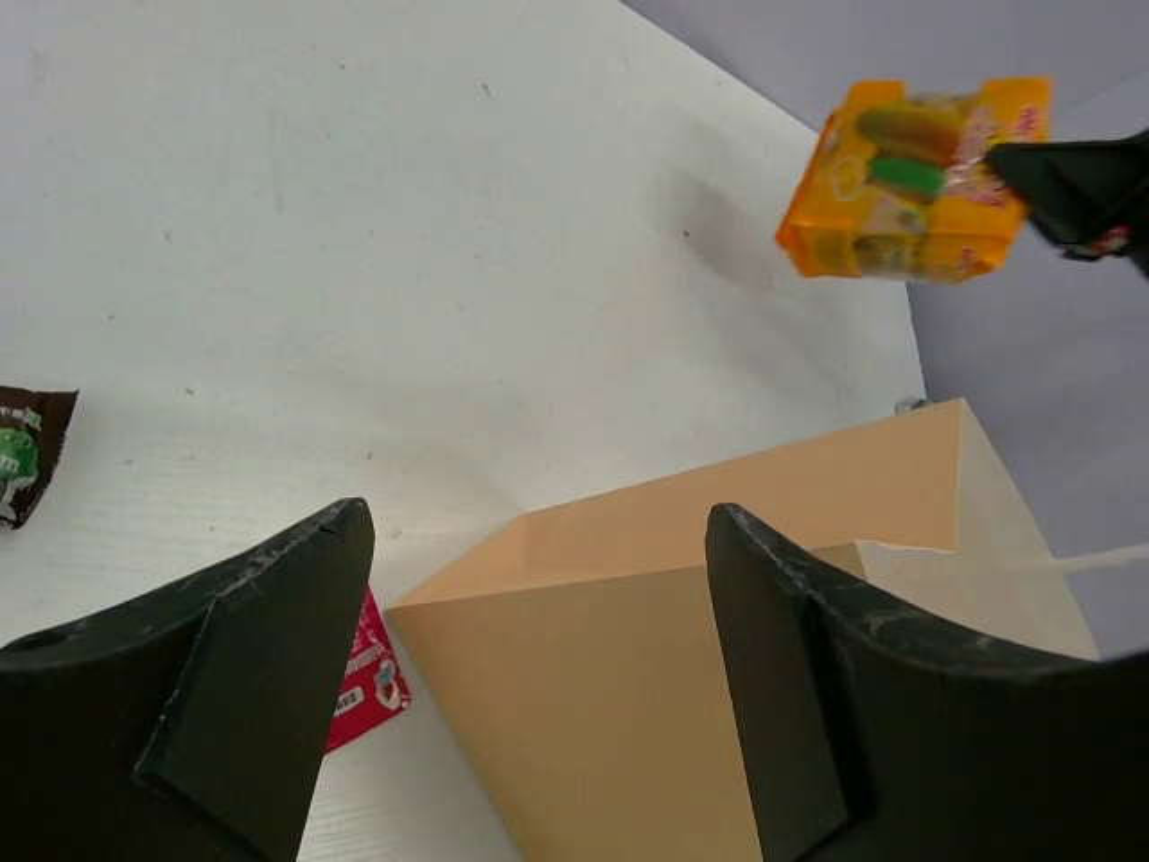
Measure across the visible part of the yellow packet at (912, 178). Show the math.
Actual size ≈ 13.0 cm
Endpoints: (908, 280), (917, 93)
Size in pixels = √((917 − 908)² + (280 − 93)²) = 187 px
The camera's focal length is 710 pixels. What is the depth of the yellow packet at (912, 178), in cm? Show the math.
Depth = focal length × actual size ÷ size in pixels = 710 × 13.0 ÷ 187 = 49.4 cm
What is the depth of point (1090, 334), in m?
0.743
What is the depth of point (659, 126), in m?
0.624
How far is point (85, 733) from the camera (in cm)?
6.2
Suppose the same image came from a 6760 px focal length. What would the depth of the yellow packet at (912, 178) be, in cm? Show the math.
Depth = focal length × actual size ÷ size in pixels = 6760 × 13.0 ÷ 187 = 469.9 cm
